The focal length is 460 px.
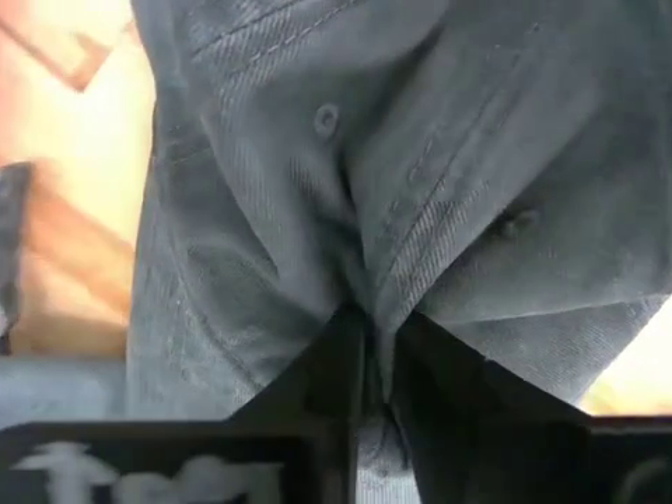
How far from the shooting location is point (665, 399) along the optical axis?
16.9 cm

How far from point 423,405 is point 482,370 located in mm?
14

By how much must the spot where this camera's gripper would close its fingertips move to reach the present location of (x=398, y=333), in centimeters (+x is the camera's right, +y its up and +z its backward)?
(0.1, 0.1, 1.6)

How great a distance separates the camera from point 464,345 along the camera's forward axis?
80 mm

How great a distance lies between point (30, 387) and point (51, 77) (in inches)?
4.05

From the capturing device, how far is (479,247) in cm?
11.7

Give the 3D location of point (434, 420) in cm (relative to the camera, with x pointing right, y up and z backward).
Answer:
(1.6, -2.7, -7.3)

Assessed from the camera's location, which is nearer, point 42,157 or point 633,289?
point 633,289

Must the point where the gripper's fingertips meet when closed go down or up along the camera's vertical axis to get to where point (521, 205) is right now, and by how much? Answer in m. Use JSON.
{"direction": "up", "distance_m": 0.030}

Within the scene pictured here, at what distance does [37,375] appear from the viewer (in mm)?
157

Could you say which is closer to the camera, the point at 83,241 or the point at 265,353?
the point at 265,353

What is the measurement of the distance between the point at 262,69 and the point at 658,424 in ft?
0.343

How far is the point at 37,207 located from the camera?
0.153 metres

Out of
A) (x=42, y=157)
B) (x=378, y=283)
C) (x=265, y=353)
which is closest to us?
(x=378, y=283)

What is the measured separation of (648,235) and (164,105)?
0.441 ft

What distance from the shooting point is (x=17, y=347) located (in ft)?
0.561

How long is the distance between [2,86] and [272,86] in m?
0.093

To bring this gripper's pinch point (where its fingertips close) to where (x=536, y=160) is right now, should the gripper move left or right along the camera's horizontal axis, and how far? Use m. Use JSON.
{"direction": "right", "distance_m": 0.038}

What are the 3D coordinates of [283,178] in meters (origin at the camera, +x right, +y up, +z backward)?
(-0.013, 0.019, -0.115)

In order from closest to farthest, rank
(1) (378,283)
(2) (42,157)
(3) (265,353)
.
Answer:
(1) (378,283) < (3) (265,353) < (2) (42,157)

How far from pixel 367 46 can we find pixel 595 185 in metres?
0.069

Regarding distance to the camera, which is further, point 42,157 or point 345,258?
point 42,157

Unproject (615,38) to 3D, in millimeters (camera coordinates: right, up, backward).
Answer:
(70, 54, -112)

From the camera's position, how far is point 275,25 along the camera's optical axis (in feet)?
0.353

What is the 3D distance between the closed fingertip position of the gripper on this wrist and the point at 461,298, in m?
0.022

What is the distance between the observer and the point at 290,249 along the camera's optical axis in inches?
4.60

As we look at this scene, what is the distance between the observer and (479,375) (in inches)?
2.71
